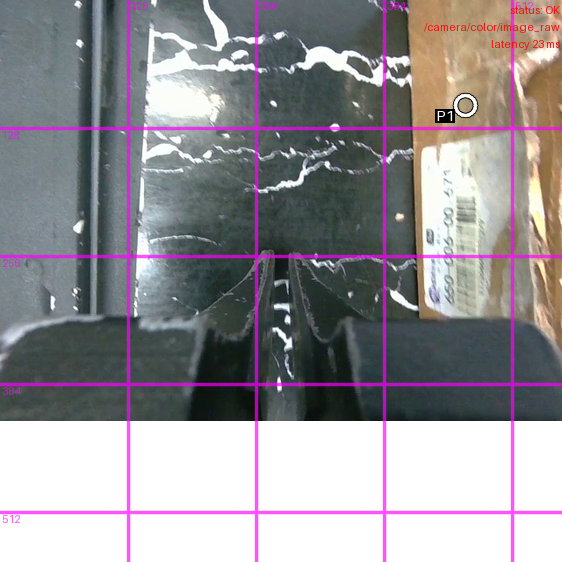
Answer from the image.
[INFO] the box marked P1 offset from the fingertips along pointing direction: 3 centimetres
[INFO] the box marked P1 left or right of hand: right
